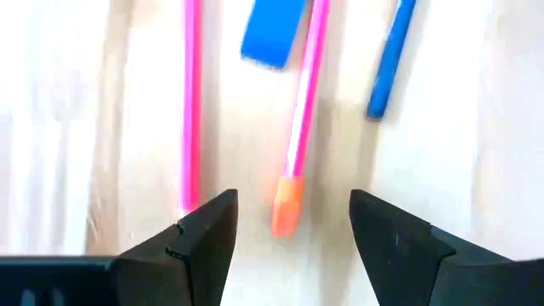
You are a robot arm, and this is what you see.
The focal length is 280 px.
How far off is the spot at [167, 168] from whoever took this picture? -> 11.8 cm
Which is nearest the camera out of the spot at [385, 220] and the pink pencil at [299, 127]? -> the spot at [385, 220]
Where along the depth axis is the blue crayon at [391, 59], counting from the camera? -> 12.7 cm
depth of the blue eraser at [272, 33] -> 12.1 cm
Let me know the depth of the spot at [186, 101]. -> 11.6 cm
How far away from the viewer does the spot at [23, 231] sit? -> 11.1 cm
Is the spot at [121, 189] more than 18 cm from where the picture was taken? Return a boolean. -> false
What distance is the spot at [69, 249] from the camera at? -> 11.3 cm
